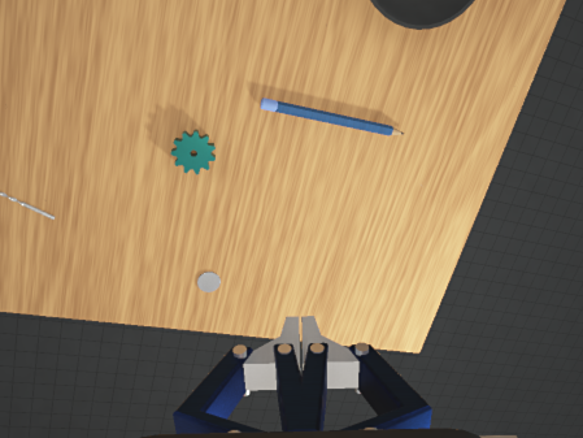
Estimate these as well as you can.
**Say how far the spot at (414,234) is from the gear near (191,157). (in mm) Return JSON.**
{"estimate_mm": 227}

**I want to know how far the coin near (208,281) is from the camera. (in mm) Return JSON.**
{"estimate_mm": 388}

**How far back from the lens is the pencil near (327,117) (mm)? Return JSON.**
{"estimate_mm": 346}

